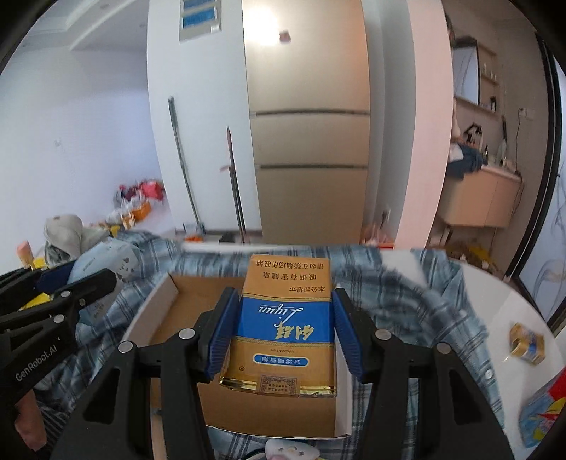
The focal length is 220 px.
Which object, the surface at column 322, row 285 or the surface at column 160, row 216, has more distance to the camera? -> surface at column 160, row 216
For my depth test, please say which of the surface at column 173, row 125 and the surface at column 351, row 202 is the farther object. -> surface at column 173, row 125
Which is closer to where the photo was taken from, the surface at column 330, row 242 or the surface at column 142, row 126? -> surface at column 330, row 242
Is the surface at column 392, row 245 more distant from the camera than 200 cm? (Y/N) -> N
Not the pixel distance, the real one: how far is the surface at column 173, row 125 from the surface at column 142, row 126, in centimetres? Just the number. -> 184.0
